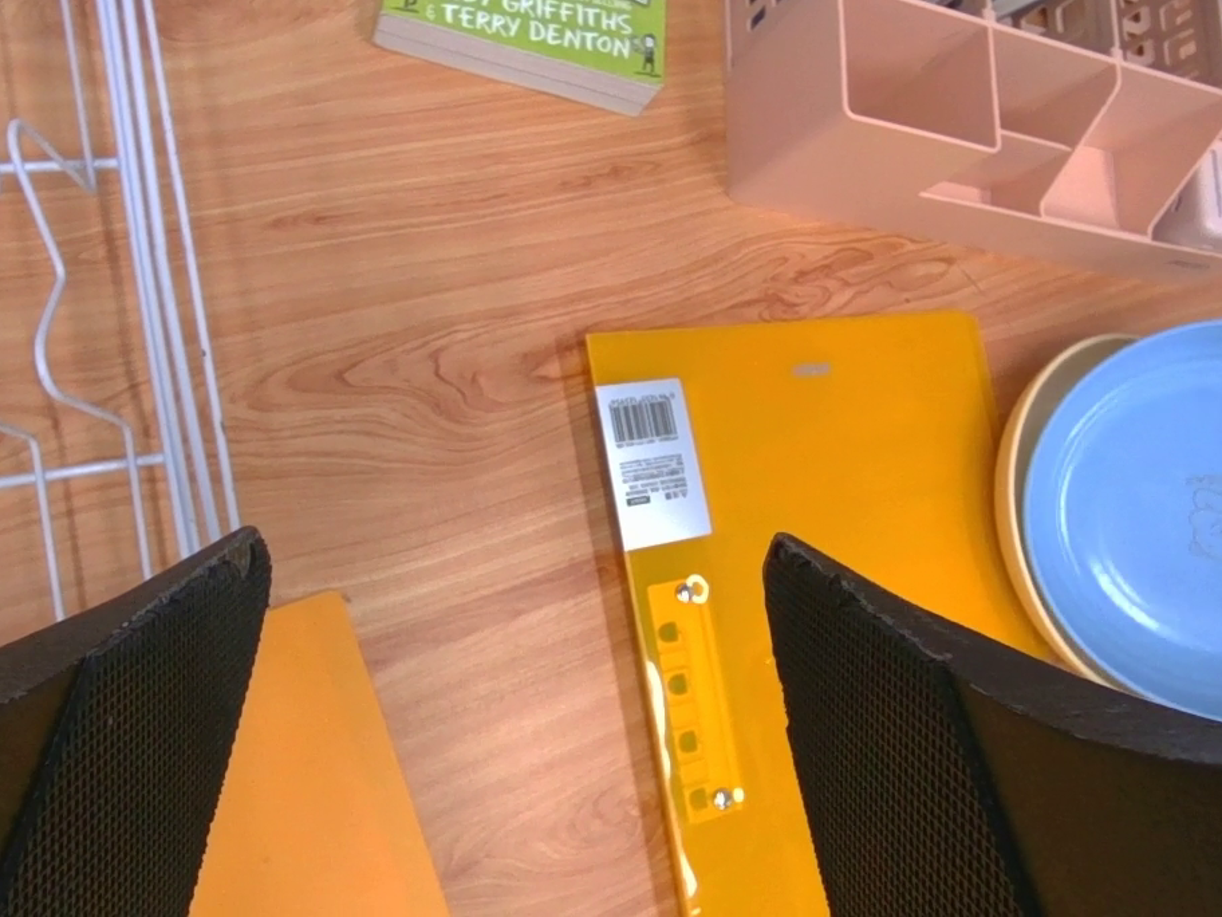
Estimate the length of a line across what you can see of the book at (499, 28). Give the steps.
Real size: about 13.2 cm
Edge pixels: (377, 26), (665, 33)
Size in pixels = sqrt((665 - 377)^2 + (33 - 26)^2) = 288 px
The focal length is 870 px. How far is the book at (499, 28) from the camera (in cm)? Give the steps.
Distance from the camera = focal length * real size / size in pixels = 870 * 13.2 / 288 = 39.9 cm
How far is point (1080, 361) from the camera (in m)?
0.46
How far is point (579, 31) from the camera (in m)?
0.39
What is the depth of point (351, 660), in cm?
34.0
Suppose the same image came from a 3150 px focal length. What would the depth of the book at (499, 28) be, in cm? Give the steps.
Distance from the camera = focal length * real size / size in pixels = 3150 * 13.2 / 288 = 144.4 cm
